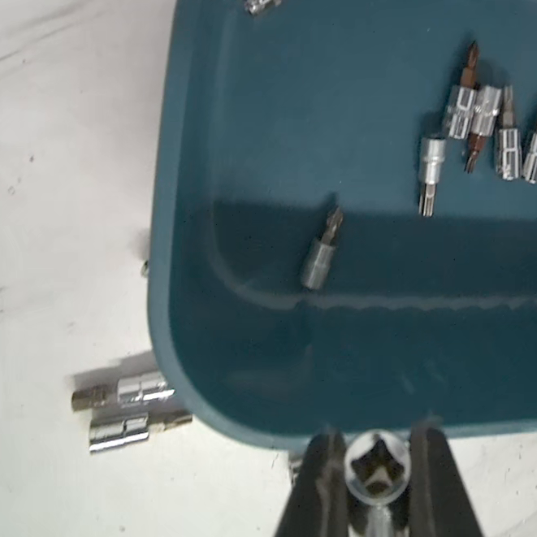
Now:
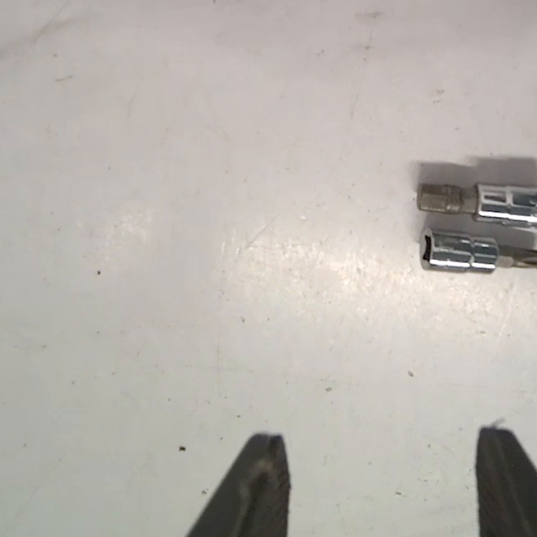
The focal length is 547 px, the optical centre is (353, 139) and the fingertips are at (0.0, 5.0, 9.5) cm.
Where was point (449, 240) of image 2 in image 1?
[106, 425]
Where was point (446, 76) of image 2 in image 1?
[73, 313]
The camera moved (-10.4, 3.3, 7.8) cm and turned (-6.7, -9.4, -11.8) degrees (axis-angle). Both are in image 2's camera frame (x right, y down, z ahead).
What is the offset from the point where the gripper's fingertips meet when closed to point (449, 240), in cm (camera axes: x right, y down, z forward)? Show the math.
In image 1: (106, 425)
Lens distortion: small
Corrected for the turn = (106, 425) rotated by (6.7, 9.4, 11.8) degrees = (175, 293)
Parallax in x = 175 - 449 = -274 px
Pixels from centre = 175 - 353 = -178 px
Depth = (focal length · move right - pixels from centre · move ahead) / parallax = (547 · (-10.4) - (-178) · 7.8) / (-274) = (-5688.8 - (-1388.4)) / (-274) = -4300.4 / (-274) = 15.7 cm
Right of the camera ≈ 2.8 cm
Down from the camera ≈ 2.7 cm
Offset = (right, down, depth) - fingertips = (2.8, 2.7, 15.7) - (0.0, 5.0, 9.5) = (2.8, -2.3, 6.2) cm
If I closed now, would that point be between the fingertips? no
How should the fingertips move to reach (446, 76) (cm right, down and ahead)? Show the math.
In image 1: (73, 313)
Lens distortion: small
Corrected for the turn = (73, 313) rotated by (6.7, 9.4, 11.8) degrees = (163, 190)
Parallax in x = 163 - 446 = -283 px
Pixels from centre = 163 - 353 = -190 px
Depth = (focal length · move right - pixels from centre · move ahead) / parallax = (547 · (-10.4) - (-190) · 7.8) / (-283) = (-5688.8 - (-1482)) / (-283) = -4206.8 / (-283) = 14.9 cm
Right of the camera = (x - centre x) · depth / focal length = (446 - 353) · 14.9 / 547 = 2.5 cm
Down from the camera = (y - centre y) · depth / focal length = (76 - 139) · 14.9 / 547 = -1.7 cm
Offset = (right, down, depth) - fingertips = (2.5, -1.7, 14.9) - (0.0, 5.0, 9.5) = (2.5, -6.7, 5.4) cm
If I closed now, would that point be between the fingertips? no
